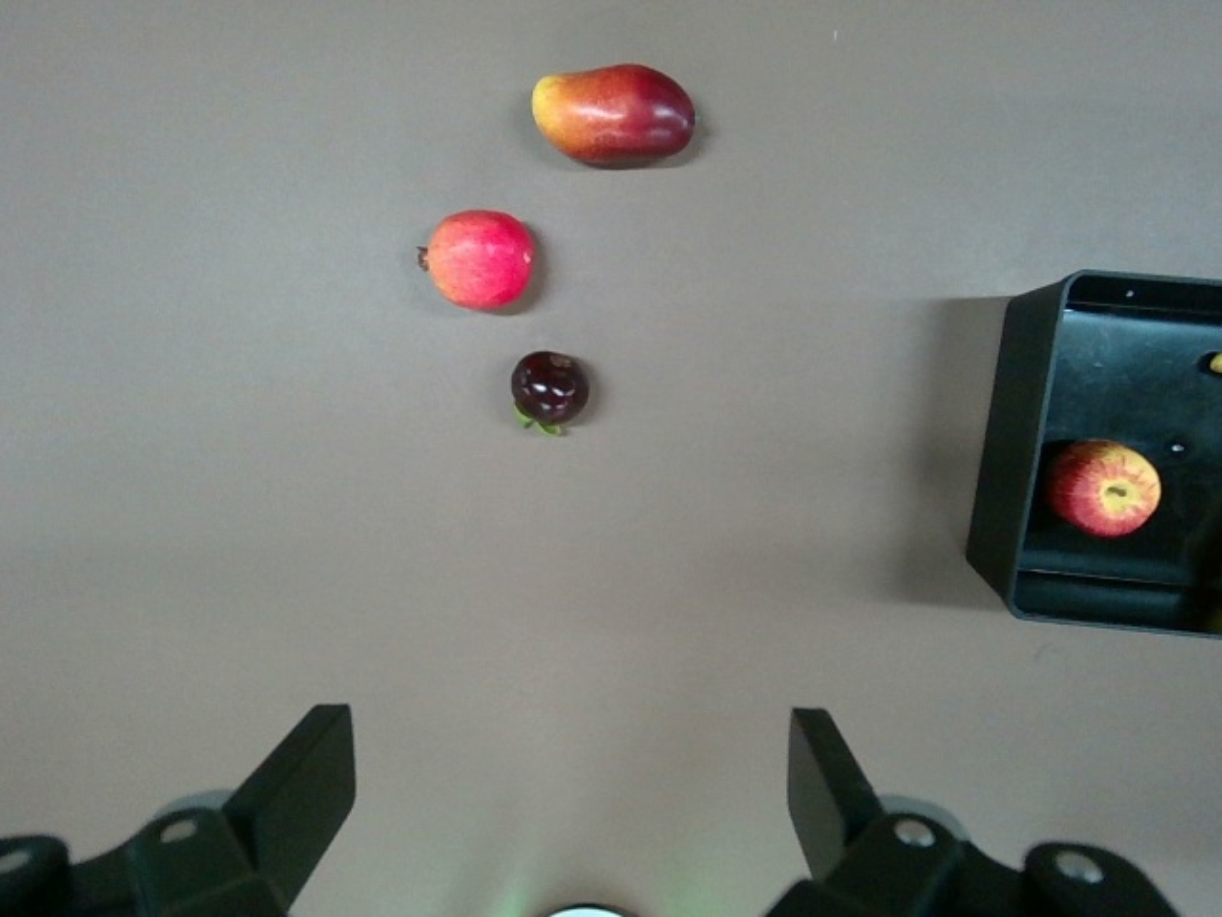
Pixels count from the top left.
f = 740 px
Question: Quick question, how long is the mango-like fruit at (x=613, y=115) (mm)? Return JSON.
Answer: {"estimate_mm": 115}

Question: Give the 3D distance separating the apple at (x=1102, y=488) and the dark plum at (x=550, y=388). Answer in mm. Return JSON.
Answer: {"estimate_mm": 414}

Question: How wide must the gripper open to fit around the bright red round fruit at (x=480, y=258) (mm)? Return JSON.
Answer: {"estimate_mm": 77}

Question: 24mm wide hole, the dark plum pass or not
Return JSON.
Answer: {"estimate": false}

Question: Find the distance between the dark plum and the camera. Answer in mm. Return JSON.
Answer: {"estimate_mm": 565}

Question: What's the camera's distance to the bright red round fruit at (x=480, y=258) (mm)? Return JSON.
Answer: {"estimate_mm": 538}

